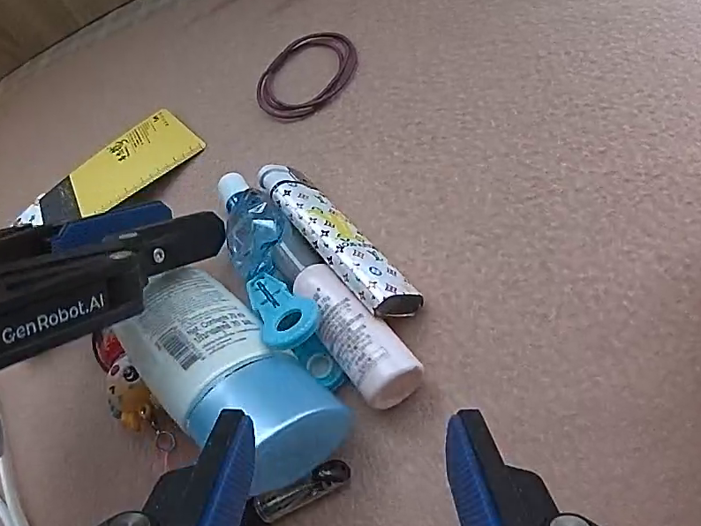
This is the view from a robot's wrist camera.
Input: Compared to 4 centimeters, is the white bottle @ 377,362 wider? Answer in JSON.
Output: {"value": false}
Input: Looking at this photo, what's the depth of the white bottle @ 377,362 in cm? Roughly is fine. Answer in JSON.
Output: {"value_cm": 16}
